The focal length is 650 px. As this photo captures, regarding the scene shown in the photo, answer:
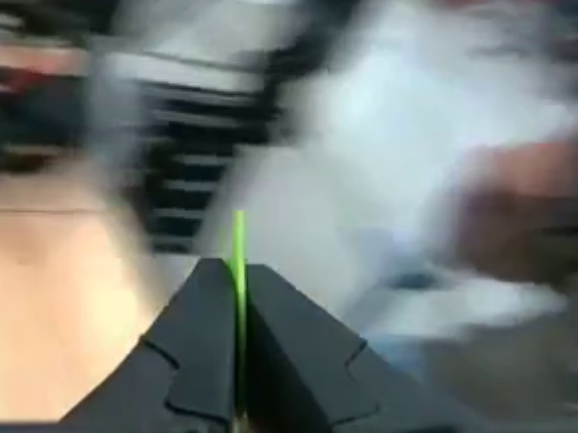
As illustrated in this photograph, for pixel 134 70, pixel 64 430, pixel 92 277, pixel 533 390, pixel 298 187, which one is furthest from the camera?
pixel 298 187

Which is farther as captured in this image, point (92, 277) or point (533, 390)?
point (533, 390)

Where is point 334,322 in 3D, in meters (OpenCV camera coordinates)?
(0.005, 0.013, 0.084)

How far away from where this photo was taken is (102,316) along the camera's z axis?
1.530 feet

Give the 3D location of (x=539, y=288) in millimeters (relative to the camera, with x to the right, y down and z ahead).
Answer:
(325, 95, 933)

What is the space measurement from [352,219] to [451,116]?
62.02 inches

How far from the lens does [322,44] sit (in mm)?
745

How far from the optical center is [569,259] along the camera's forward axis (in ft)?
2.961

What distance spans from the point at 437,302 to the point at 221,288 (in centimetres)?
94.9

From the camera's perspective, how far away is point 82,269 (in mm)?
496

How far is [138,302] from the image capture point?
495 mm

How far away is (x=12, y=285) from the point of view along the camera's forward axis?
1.472ft

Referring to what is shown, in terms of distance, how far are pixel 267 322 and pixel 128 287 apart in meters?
0.440

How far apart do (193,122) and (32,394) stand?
41.7 cm

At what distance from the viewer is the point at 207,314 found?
84mm

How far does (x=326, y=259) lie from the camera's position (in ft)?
7.227

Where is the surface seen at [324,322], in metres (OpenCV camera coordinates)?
(0.004, 0.013, 0.084)

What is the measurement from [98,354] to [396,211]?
234.9 cm

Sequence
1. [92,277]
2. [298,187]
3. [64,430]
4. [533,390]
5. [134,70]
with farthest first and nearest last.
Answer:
1. [298,187]
2. [533,390]
3. [134,70]
4. [92,277]
5. [64,430]

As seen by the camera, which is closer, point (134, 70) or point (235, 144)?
point (134, 70)

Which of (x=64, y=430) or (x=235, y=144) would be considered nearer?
(x=64, y=430)

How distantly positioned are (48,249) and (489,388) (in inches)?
20.02

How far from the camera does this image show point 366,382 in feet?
0.227
